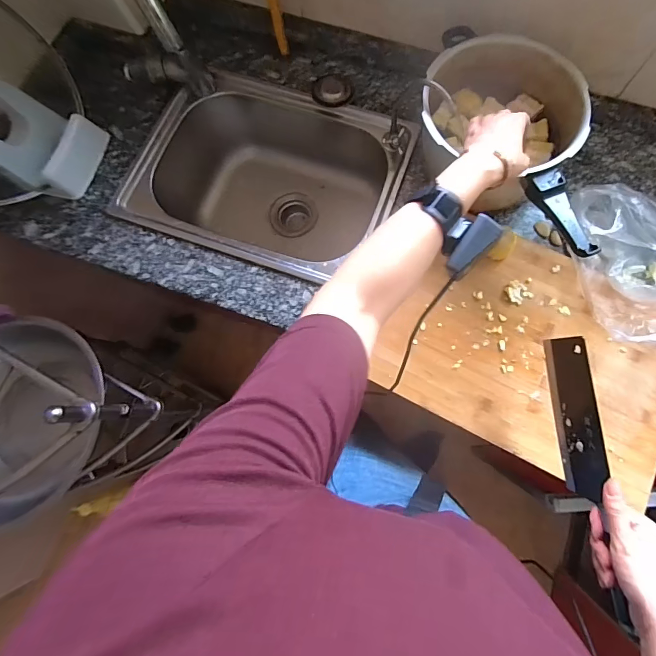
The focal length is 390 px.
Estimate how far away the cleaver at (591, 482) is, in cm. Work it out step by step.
Opposite edges: (566, 338), (618, 621)
Real span ≈ 34.6 cm
Span in pixels = √((618 − 566)² + (621 − 338)²) = 288 px
Distance from the camera = focal length × real span ÷ span in pixels = 390 × 34.6 ÷ 288 = 46.9 cm
